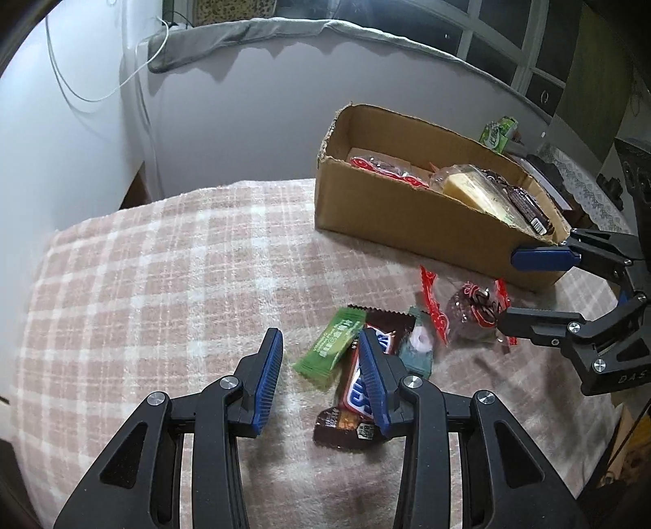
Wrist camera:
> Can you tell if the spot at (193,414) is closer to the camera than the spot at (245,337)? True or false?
true
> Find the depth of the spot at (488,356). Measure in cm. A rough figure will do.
around 15 centimetres
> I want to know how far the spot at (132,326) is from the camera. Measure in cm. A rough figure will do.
around 13 centimetres
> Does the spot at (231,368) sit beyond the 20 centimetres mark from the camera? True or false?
false
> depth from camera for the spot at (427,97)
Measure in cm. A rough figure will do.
around 56 centimetres
